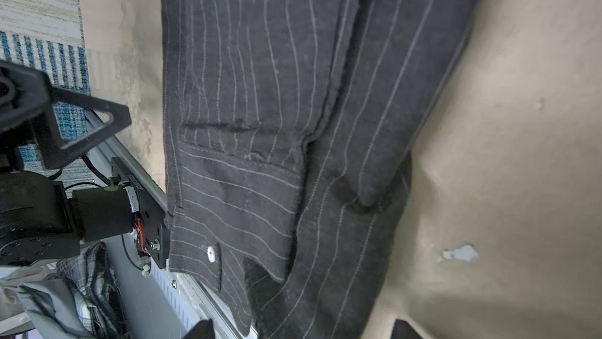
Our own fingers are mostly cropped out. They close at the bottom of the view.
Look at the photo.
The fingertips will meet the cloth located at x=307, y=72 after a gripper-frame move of 4 mm right, 85 mm up and 50 mm forward.
